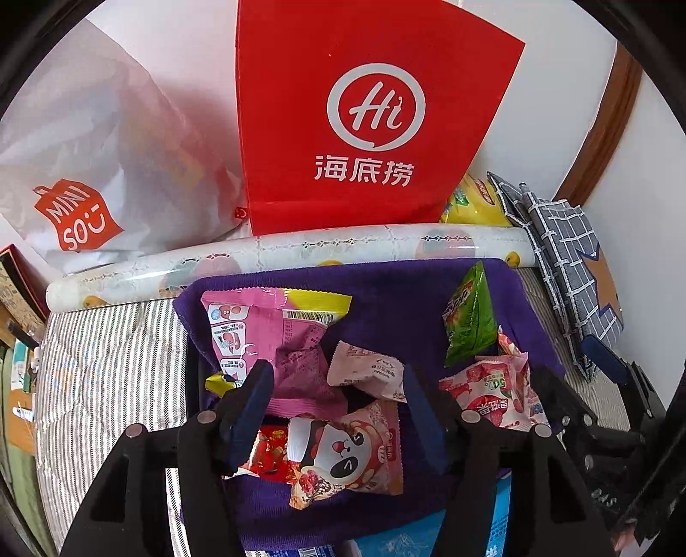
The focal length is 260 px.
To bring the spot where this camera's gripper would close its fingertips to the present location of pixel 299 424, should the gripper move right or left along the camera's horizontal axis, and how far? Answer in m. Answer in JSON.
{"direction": "left", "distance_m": 0.023}

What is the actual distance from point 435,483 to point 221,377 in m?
0.183

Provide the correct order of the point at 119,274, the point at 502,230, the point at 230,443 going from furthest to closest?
1. the point at 502,230
2. the point at 119,274
3. the point at 230,443

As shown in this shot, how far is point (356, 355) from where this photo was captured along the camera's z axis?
19.3 centimetres

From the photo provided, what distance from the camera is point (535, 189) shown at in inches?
17.10

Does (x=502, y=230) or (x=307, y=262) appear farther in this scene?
(x=502, y=230)

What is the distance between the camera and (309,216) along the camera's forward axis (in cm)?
26.3

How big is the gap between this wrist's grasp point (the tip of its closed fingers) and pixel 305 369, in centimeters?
4.1

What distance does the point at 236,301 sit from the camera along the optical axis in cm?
16.8

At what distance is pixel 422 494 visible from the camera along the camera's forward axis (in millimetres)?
155

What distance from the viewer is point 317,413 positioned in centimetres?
16.7

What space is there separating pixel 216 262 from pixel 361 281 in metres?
0.128

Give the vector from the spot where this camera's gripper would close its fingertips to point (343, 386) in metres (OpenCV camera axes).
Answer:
(0.004, 0.031, 0.058)

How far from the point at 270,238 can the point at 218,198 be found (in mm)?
86

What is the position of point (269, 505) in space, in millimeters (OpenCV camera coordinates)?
(-49, 148, 140)

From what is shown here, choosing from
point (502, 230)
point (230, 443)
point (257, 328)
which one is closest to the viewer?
point (230, 443)

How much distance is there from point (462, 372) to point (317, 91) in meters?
0.257

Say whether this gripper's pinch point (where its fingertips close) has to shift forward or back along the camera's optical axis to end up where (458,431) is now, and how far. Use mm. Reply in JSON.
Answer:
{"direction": "back", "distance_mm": 60}

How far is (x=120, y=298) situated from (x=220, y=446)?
0.739 ft

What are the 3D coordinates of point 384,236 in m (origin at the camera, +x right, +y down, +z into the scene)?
(0.044, -0.058, 0.243)

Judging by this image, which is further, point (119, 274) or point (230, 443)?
point (119, 274)

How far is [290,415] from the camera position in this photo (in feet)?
0.528

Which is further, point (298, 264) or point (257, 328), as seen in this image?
point (298, 264)

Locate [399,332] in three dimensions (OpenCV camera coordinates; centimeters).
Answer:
(5.6, 3.2, 23.5)

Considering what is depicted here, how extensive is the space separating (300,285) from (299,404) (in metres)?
0.101

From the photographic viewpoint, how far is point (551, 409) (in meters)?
0.176

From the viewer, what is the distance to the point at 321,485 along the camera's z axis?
0.394 ft
